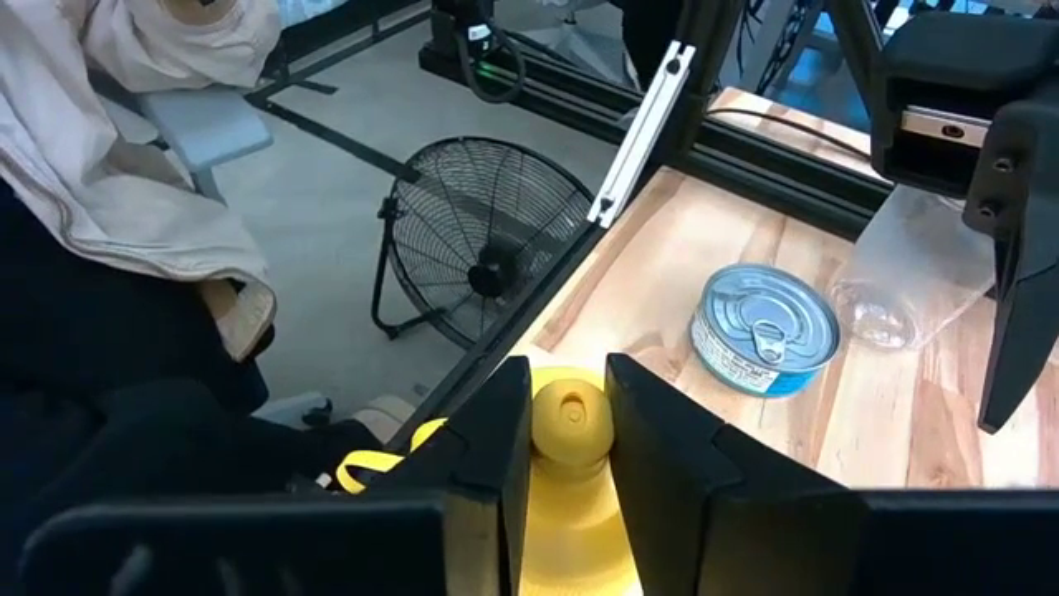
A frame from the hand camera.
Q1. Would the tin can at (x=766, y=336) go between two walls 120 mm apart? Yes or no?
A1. yes

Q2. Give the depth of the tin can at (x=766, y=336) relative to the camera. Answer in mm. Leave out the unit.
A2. 323

